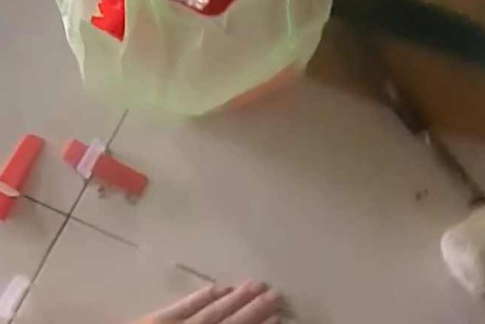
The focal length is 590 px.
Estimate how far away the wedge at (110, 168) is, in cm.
56.6
